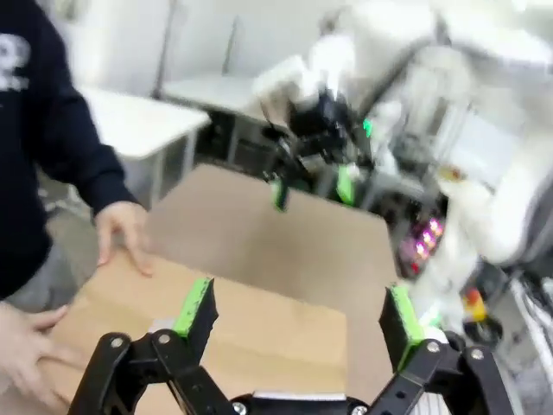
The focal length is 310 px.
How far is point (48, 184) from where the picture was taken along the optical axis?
2028 millimetres

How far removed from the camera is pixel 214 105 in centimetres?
160.4

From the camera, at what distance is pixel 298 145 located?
411 mm

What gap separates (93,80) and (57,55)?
1490 mm

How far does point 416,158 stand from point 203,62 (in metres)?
2.110

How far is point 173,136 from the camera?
3.505 feet

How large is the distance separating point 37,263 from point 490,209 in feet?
3.043

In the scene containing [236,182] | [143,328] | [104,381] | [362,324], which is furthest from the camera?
[236,182]

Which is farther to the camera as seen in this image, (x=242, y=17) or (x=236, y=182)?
(x=242, y=17)

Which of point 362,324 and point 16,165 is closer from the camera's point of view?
point 16,165

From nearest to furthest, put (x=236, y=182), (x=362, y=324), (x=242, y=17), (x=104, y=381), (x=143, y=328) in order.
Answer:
(x=104, y=381) < (x=143, y=328) < (x=362, y=324) < (x=236, y=182) < (x=242, y=17)

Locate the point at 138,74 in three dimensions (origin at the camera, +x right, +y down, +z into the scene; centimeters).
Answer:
(-97.5, -97.2, 192.7)

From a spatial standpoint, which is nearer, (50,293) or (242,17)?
(50,293)

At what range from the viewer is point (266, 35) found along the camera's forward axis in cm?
284.1

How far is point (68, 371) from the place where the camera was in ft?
0.825

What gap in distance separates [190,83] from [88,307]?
74.91 inches

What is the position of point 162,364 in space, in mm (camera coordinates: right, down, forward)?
(-39, 51, 93)

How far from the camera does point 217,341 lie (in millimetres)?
343

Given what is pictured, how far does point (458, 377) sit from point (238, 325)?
31.5 cm

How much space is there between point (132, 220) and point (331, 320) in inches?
12.43

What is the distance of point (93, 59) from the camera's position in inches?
58.86

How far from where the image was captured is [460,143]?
161.1 centimetres

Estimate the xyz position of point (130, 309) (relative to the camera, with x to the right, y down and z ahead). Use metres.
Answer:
(-0.179, 0.120, 0.346)
